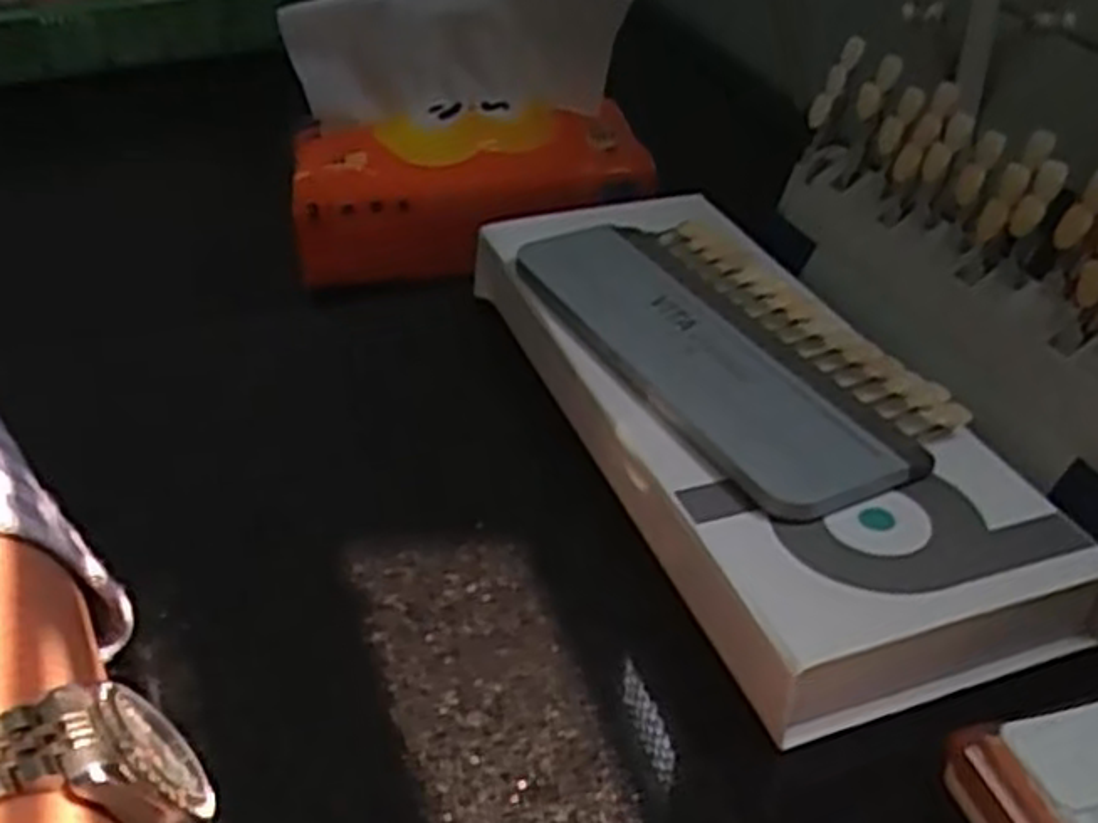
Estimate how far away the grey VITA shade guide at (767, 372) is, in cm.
32.2
